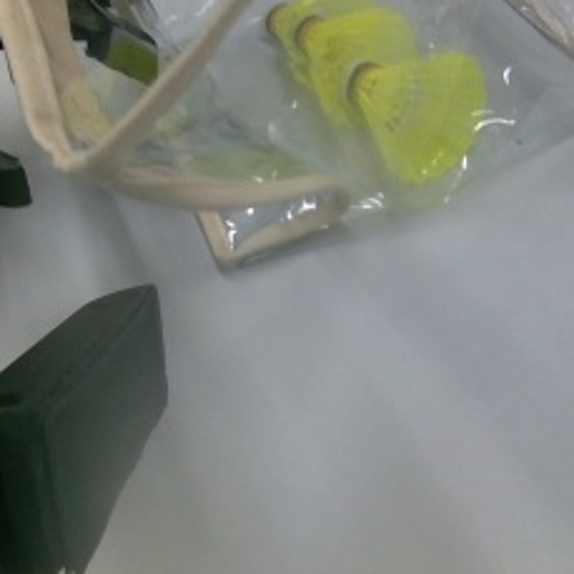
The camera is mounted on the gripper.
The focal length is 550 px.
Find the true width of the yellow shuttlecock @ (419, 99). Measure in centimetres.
6.4 centimetres.
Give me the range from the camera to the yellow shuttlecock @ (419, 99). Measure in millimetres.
289 millimetres.
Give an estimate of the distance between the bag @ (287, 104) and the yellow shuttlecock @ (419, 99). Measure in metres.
0.087 metres.
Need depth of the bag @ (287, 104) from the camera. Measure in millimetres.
331 millimetres.
